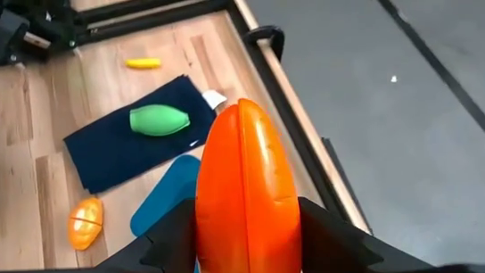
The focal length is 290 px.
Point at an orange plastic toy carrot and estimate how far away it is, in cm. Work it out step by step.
Location: (248, 226)
Opposite edges: (196, 212), (297, 207)
Size in pixels = √((297 - 196)² + (212 - 207)²) = 101 px
True size ≈ 3.1 cm
Depth = focal length · true size / size in pixels = 290 · 3.1 / 101 = 8.9 cm
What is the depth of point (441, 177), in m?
1.357
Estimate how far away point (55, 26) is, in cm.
52.9
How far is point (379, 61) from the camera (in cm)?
164.1
